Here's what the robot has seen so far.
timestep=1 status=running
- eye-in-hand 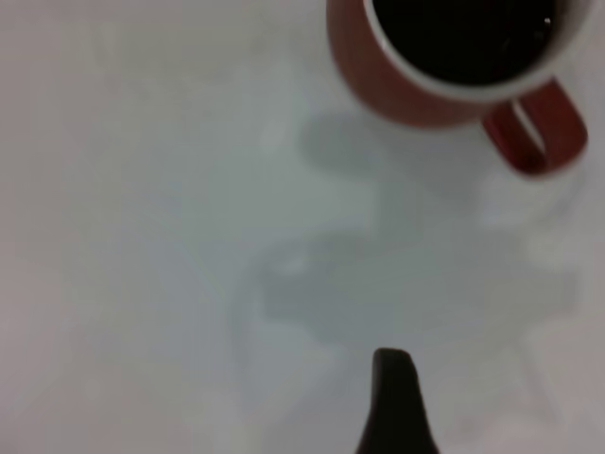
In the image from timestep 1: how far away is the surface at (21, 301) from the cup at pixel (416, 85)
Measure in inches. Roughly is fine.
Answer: 9
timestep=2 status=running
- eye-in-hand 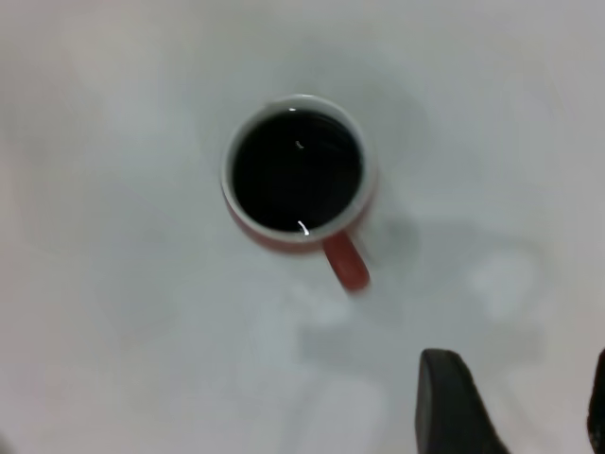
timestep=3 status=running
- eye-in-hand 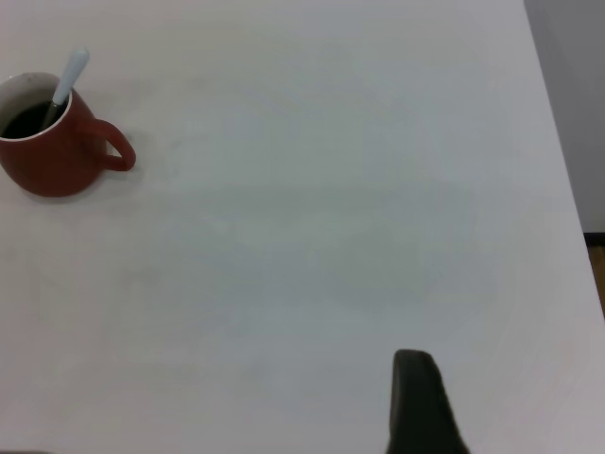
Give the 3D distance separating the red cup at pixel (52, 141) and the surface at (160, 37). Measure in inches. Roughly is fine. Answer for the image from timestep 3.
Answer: 9
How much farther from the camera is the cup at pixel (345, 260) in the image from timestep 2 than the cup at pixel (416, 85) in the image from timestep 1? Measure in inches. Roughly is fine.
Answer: 5
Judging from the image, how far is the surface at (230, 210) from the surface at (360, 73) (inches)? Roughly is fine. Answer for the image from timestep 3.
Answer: 9
